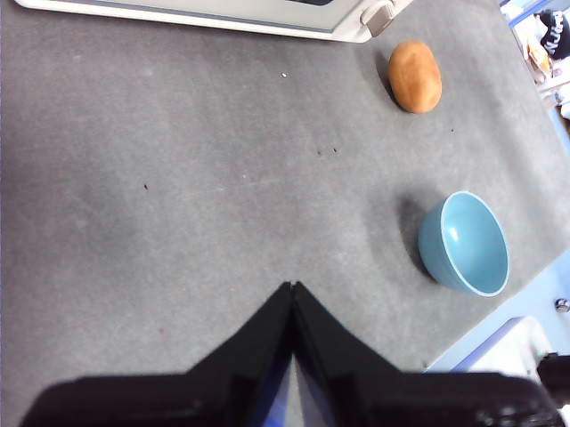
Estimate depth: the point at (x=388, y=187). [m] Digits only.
0.487
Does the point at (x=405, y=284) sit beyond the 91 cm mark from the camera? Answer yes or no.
No
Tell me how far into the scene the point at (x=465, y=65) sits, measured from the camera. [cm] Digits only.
68.9
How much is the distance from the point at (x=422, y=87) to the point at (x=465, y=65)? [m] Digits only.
0.234
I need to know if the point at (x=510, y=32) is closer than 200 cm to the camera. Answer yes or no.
Yes
